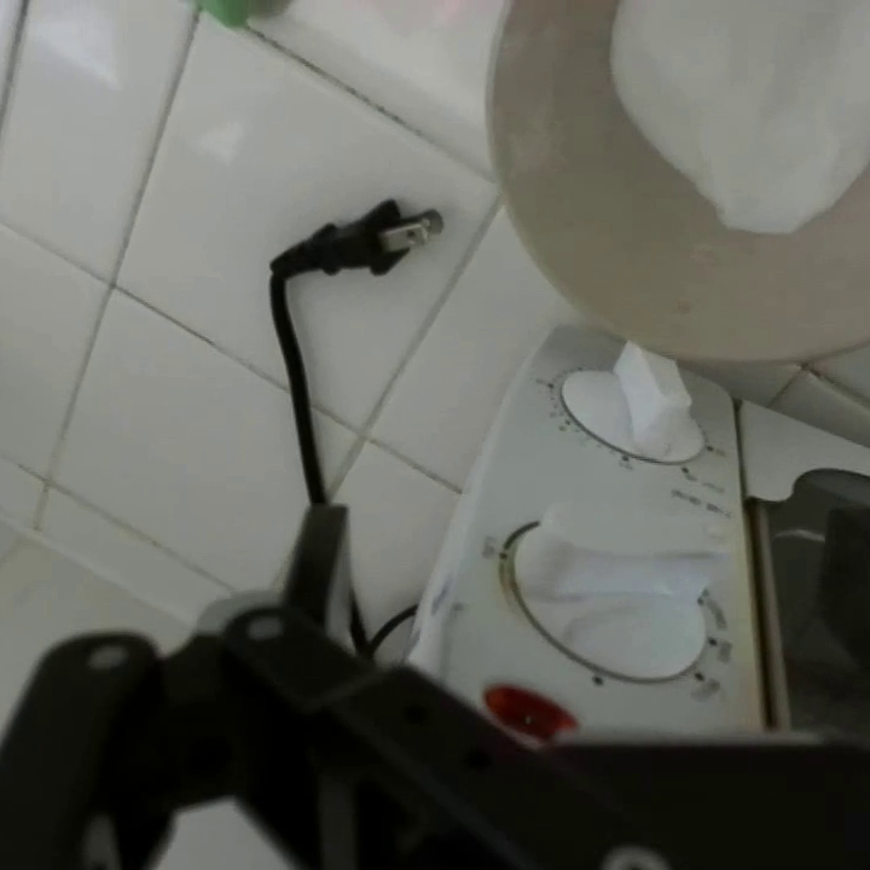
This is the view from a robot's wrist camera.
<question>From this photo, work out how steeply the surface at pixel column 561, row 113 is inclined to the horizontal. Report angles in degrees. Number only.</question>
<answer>59</answer>
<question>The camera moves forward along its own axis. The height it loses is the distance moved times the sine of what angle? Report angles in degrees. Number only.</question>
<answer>58</answer>
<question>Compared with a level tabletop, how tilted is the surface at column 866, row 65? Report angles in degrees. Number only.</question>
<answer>8</answer>
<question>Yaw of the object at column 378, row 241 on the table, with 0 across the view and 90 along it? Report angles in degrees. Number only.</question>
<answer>24</answer>
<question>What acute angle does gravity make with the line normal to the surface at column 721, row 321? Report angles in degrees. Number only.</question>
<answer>66</answer>
